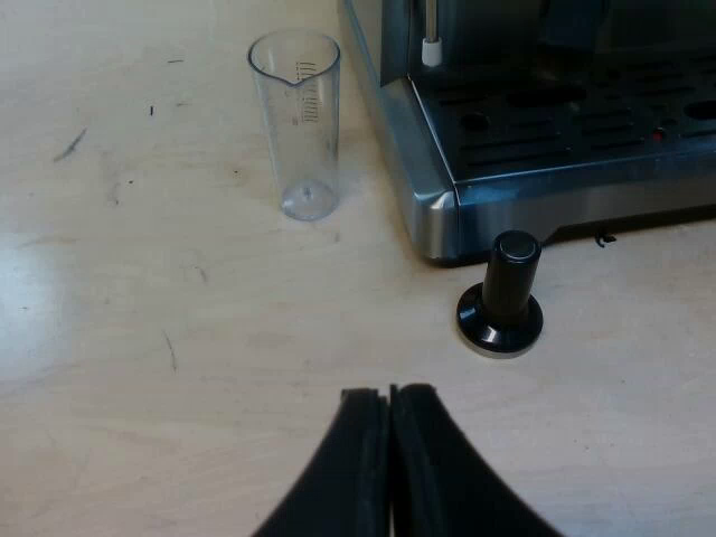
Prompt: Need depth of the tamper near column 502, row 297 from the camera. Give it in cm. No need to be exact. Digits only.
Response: 36

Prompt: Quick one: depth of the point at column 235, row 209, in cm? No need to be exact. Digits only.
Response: 46

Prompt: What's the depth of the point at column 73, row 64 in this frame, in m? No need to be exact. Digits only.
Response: 0.57

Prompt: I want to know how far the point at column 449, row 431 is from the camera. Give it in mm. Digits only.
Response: 97

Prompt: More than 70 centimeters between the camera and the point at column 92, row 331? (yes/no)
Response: No

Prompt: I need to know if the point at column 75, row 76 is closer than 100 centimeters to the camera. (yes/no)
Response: Yes

